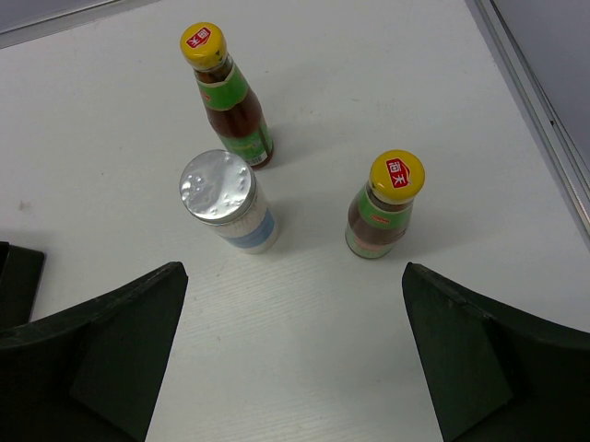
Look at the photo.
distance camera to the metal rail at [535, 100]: 44.7 cm.
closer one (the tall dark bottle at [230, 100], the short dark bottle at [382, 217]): The short dark bottle.
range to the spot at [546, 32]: 43.5 cm.
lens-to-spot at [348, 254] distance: 39.6 cm.
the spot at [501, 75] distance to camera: 43.3 cm.
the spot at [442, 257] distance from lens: 38.5 cm.
